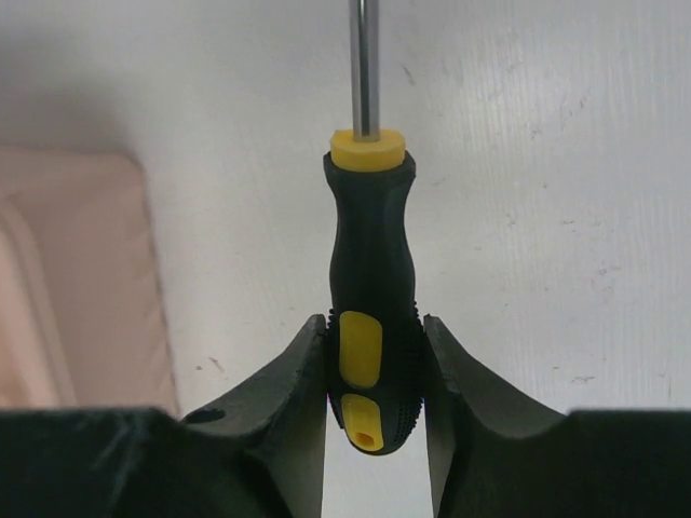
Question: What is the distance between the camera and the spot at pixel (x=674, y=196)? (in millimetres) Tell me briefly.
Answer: In camera coordinates, the spot at pixel (x=674, y=196) has a depth of 282 millimetres.

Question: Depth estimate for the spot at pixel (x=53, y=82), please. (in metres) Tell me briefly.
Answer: From the viewpoint of this photo, the spot at pixel (x=53, y=82) is 0.303 metres away.

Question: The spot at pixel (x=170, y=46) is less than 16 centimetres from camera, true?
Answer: No

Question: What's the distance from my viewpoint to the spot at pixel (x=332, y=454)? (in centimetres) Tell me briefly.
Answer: In camera coordinates, the spot at pixel (x=332, y=454) has a depth of 41.0 centimetres.

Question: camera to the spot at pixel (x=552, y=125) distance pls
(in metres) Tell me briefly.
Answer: From where the picture was taken, the spot at pixel (x=552, y=125) is about 0.274 metres away.

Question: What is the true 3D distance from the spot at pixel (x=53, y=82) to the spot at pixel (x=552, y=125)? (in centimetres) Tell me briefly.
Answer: distance from the spot at pixel (x=53, y=82) to the spot at pixel (x=552, y=125) is roughly 30.9 centimetres

